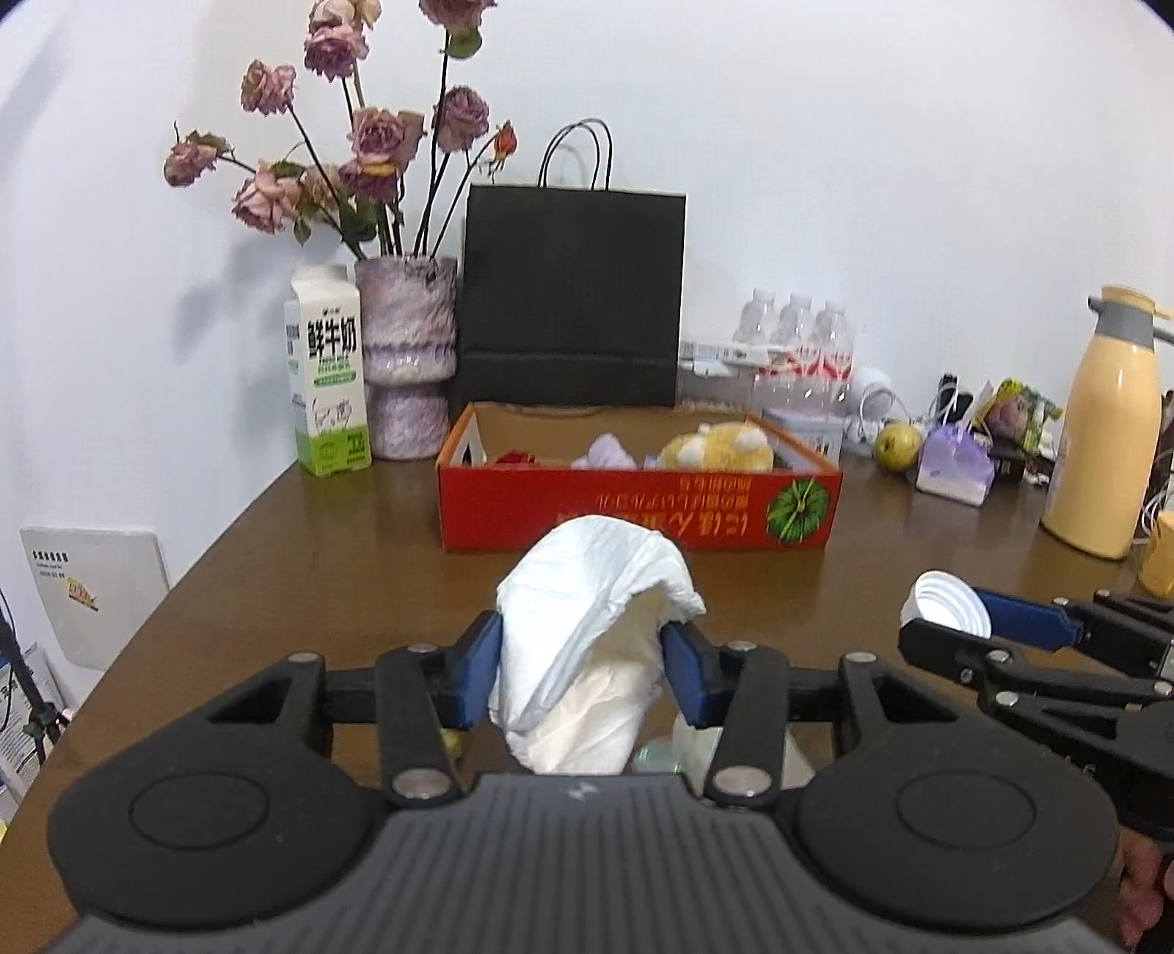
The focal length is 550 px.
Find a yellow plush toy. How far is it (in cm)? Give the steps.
Pixel: (719, 445)
Edge pixels: (665, 447), (770, 447)
Size in the image = 770 - 665 = 105 px
Physical size: about 9.1 cm
Distance from the camera = focal length * physical size / size in the image = 550 * 9.1 / 105 = 47.7 cm
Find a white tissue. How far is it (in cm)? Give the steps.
Pixel: (585, 607)
Edge pixels: (497, 602), (657, 683)
Size in the image = sqrt((657 - 497)^2 + (683 - 602)^2) = 179 px
Physical size: about 4.7 cm
Distance from the camera = focal length * physical size / size in the image = 550 * 4.7 / 179 = 14.4 cm
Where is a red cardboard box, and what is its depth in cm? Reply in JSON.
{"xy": [491, 505], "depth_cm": 40.6}
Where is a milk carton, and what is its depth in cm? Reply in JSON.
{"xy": [323, 339], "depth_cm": 52.9}
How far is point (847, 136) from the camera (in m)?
0.659
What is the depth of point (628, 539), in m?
0.155
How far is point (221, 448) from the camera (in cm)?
70.1
